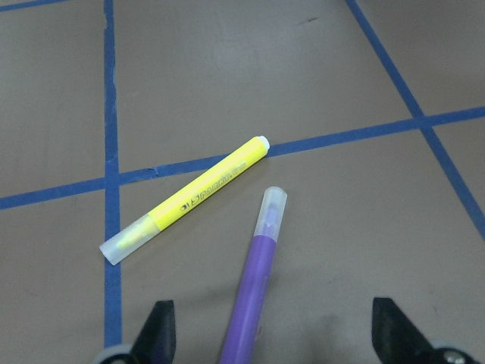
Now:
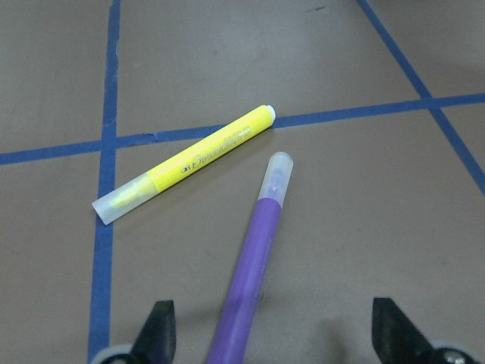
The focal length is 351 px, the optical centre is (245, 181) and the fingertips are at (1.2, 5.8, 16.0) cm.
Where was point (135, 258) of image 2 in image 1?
[142, 297]
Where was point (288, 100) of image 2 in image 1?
[282, 126]
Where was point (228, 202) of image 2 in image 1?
[226, 236]
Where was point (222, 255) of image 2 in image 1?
[222, 291]
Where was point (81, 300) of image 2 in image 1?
[95, 339]
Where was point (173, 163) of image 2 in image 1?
[173, 202]
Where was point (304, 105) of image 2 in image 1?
[297, 130]
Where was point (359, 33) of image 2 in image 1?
[352, 47]
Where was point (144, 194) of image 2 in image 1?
[147, 234]
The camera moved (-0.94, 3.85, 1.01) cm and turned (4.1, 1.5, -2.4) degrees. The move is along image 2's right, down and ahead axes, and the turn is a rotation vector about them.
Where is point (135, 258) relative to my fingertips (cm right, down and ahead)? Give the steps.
In image 1: (142, 297)
Lens distortion: small
With the camera's turn undone = (142, 297) rotated by (-4.1, -1.5, 2.4) degrees = (124, 322)
Shift in y = 322 − 258 = 64 px
Pixels from centre = 322 − 181 = 141 px
Depth = (focal length × move down − pixels from centre × move ahead) ÷ shift = (351 × 3.85 − 141 × 1.01) ÷ 64 = (1351.35 − 142.41) ÷ 64 = 1208.94 ÷ 64 = 18.9 cm
Right of the camera = (x − centre x) × depth ÷ focal length = (135 − 245) × 18.9 ÷ 351 = -5.9 cm
Down from the camera = (y − centre y) × depth ÷ focal length = (258 − 181) × 18.9 ÷ 351 = 4.1 cm
Offset = (right, down, depth) − fingertips = (-5.9, 4.1, 18.9) − (1.2, 5.8, 16.0) = (-7.1, -1.7, 2.9) cm
If I closed now, would that point be between the fingertips? no
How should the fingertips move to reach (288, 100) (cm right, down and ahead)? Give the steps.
In image 1: (282, 126)
Lens distortion: small
With the camera's turn undone = (282, 126) rotated by (-4.1, -1.5, 2.4) degrees = (274, 153)
Shift in y = 153 − 100 = 53 px
Pixels from centre = 153 − 181 = -28 px
Depth = (focal length × move down − pixels from centre × move ahead) ÷ shift = (351 × 3.85 − (-28) × 1.01) ÷ 53 = (1351.35 − (-28.28)) ÷ 53 = 1379.63 ÷ 53 = 26.0 cm
Right of the camera = (x − centre x) × depth ÷ focal length = (288 − 245) × 26.0 ÷ 351 = 3.2 cm
Down from the camera = (y − centre y) × depth ÷ focal length = (100 − 181) × 26.0 ÷ 351 = -6.0 cm
Offset = (right, down, depth) − fingertips = (3.2, -6.0, 26.0) − (1.2, 5.8, 16.0) = (2.0, -11.8, 10.0) cm
If I closed now, would that point be between the fingertips? no
